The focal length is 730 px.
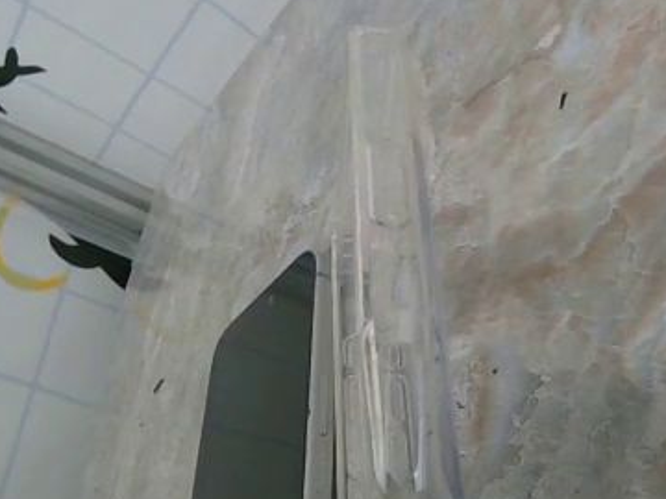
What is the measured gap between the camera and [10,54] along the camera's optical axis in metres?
0.49

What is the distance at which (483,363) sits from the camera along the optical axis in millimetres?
147

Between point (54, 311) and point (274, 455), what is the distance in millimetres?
381

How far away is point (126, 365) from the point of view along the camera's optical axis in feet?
1.32

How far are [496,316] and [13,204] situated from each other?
47.8cm

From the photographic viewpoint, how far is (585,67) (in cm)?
16.0

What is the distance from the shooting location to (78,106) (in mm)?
523

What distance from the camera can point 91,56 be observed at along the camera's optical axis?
48.9cm

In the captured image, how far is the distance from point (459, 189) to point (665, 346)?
83mm

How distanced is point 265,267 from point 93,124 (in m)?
0.31

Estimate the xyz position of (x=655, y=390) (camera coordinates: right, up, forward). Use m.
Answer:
(0.051, -0.022, 0.108)

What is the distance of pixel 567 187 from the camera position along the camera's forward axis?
0.484 feet

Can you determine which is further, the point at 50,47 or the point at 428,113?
the point at 50,47

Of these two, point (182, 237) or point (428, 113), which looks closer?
point (428, 113)

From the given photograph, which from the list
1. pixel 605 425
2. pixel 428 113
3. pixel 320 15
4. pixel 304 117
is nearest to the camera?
pixel 605 425

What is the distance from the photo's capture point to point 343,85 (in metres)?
0.29

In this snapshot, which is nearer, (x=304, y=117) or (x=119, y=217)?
(x=304, y=117)

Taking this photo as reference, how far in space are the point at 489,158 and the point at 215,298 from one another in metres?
0.17

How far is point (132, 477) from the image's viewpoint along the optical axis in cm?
31.4

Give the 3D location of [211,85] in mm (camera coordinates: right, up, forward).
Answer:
(-78, 106, 497)

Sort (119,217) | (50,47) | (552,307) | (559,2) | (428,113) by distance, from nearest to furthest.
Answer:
(552,307), (559,2), (428,113), (50,47), (119,217)

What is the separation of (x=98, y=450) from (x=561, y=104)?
0.31 meters

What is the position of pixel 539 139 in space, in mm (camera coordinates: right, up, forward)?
(47, 25, 163)
